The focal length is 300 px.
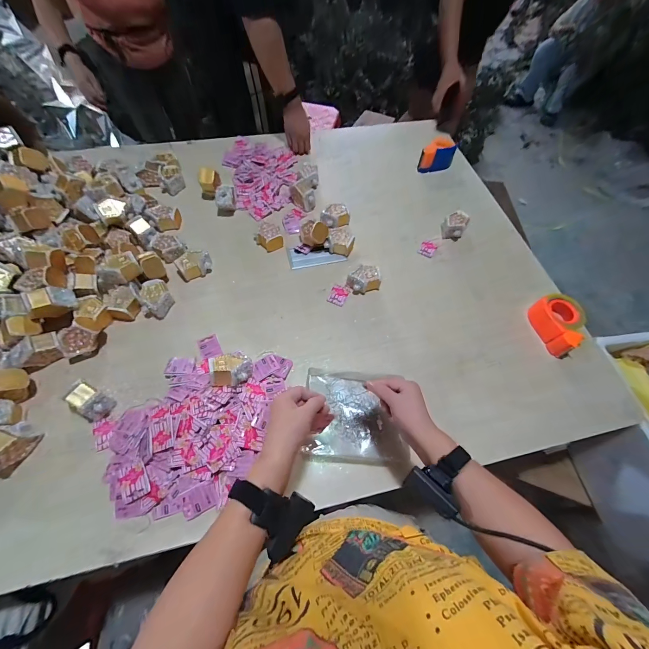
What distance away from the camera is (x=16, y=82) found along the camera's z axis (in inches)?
52.68

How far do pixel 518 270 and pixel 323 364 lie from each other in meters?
0.696

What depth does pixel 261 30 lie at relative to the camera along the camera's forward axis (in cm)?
79.5

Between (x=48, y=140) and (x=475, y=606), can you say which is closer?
(x=475, y=606)

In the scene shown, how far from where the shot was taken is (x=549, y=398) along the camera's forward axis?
2.281ft

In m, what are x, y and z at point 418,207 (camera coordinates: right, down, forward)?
(0.279, -0.347, 0.886)

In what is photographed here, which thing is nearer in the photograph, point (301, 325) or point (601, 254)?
point (301, 325)

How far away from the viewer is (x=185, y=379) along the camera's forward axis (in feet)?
2.058

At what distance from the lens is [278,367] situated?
664 millimetres

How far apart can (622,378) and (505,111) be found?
2.252 meters

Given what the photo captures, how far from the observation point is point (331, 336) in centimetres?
72.6

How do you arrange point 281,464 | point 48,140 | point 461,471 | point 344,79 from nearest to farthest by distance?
point 281,464 → point 461,471 → point 48,140 → point 344,79

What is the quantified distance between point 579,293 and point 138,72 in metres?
2.658

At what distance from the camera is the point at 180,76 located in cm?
133.7

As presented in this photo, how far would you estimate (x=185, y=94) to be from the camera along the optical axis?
4.639ft

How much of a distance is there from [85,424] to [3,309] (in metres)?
0.301

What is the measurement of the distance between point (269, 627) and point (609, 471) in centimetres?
89.4

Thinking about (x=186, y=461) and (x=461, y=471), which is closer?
(x=461, y=471)

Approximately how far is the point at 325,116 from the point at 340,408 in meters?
1.566

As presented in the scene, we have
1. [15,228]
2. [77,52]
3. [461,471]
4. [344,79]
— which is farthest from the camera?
[344,79]

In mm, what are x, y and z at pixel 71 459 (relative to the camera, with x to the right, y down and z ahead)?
(-478, 256, 563)

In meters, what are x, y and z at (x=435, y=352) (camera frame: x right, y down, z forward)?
(0.266, 0.066, 0.712)

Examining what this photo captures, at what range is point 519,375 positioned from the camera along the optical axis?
0.718 m
